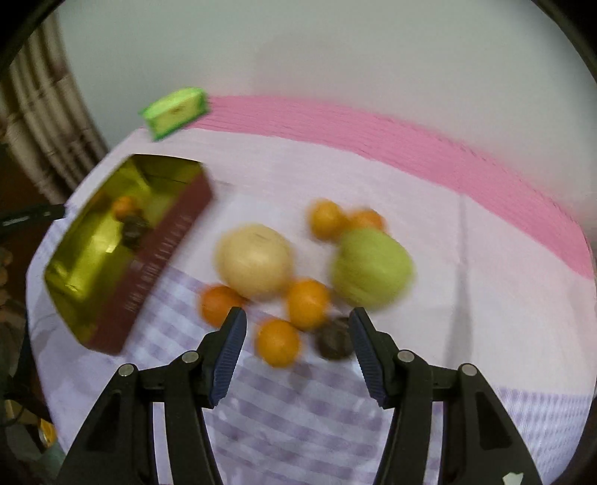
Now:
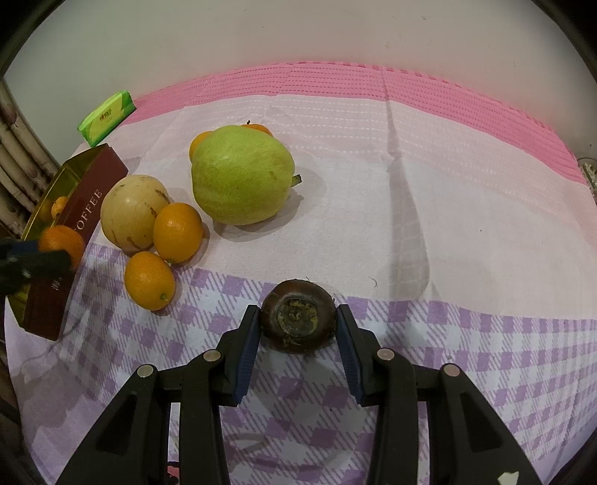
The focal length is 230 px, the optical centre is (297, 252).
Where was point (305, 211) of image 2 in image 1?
[401, 301]
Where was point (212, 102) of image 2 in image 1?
[307, 143]
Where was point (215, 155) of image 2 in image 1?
[373, 265]
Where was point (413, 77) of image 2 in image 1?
[480, 163]
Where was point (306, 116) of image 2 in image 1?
[401, 199]
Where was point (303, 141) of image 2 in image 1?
[401, 230]
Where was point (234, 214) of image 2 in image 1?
[367, 307]
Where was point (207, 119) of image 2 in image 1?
[306, 166]
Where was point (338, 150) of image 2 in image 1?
[426, 247]
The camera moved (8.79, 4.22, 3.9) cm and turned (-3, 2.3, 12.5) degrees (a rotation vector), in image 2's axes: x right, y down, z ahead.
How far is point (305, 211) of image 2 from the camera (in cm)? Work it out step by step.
In image 1: (401, 301)
Lens distortion: too large to triangulate
Depth by eye ≈ 15.6 cm
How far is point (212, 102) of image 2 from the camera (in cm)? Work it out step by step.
In image 1: (307, 143)
Lens distortion: too large to triangulate
Depth by eye ≈ 26.2 cm
